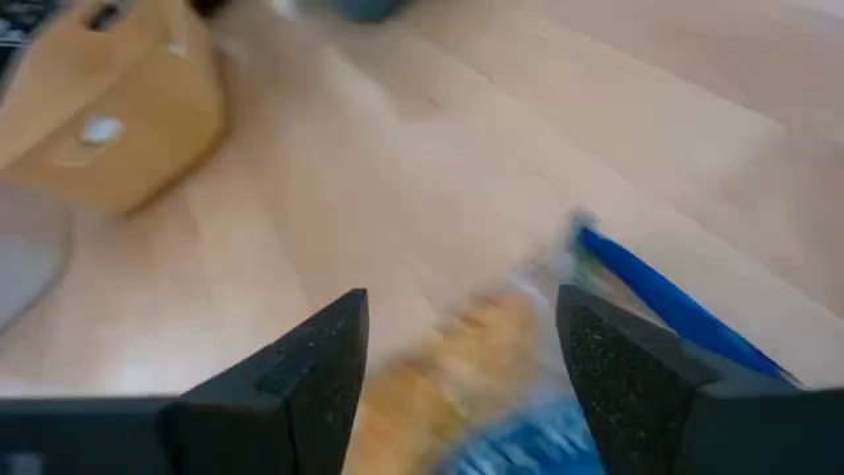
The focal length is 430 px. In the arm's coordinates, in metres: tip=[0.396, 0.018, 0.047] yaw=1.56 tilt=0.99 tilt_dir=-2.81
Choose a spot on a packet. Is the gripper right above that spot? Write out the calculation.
Packet: at (529, 370)
Spot straight below the gripper: (520, 361)
Offset right in the picture ~ 0.003 m
Offset up in the picture ~ -0.003 m
Picture right, in the arm's axes = (cos(yaw), sin(yaw)) = (cos(1.56), sin(1.56)) = (0.011, 1.000)
Picture up, in the arm's axes = (-sin(yaw), cos(yaw)) = (-1.000, 0.011)
Move = offset right * picture right + offset up * picture up = 0.003 * (0.011, 1.000) + (-0.003) * (-1.000, 0.011) = (0.003, 0.003) m
New position = tip + move = (0.396, 0.018) + (0.003, 0.003) = (0.399, 0.021) m
Length of the move = sqrt(0.003**2 + 0.003**2) = 0.004 m
Lined up (within 0.02 m)? 0.004 < 0.02, so yes
